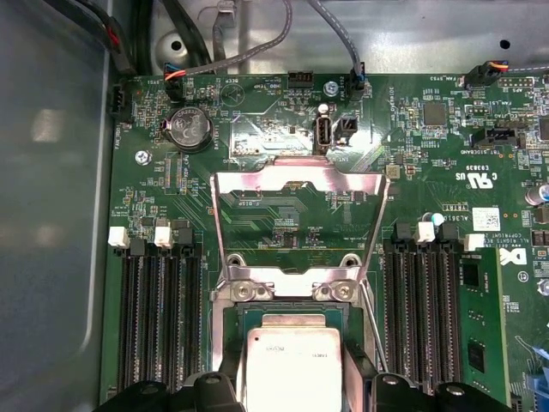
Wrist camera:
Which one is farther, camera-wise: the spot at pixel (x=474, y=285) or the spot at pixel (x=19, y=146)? Looks like the spot at pixel (x=474, y=285).
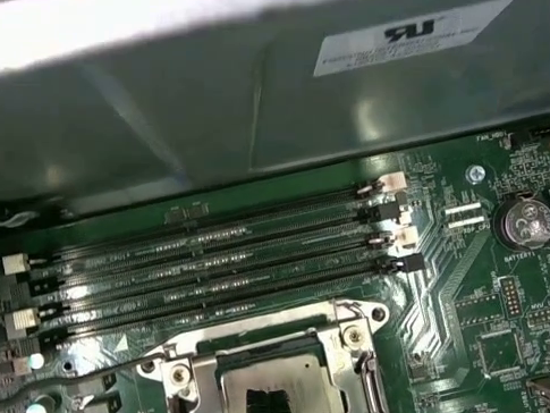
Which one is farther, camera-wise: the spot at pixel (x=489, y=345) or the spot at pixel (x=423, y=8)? Looks like the spot at pixel (x=489, y=345).
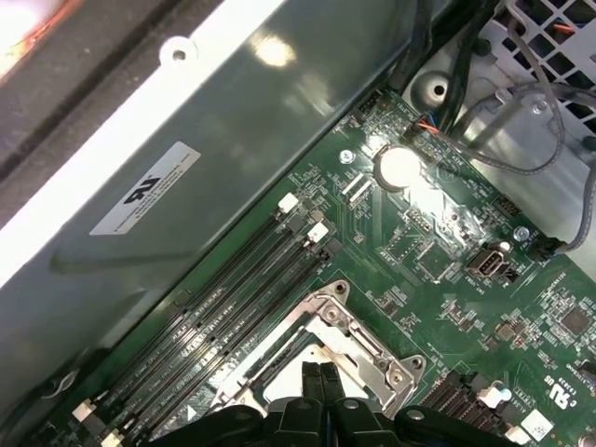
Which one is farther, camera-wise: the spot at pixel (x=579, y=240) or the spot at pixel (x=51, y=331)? Looks like the spot at pixel (x=579, y=240).
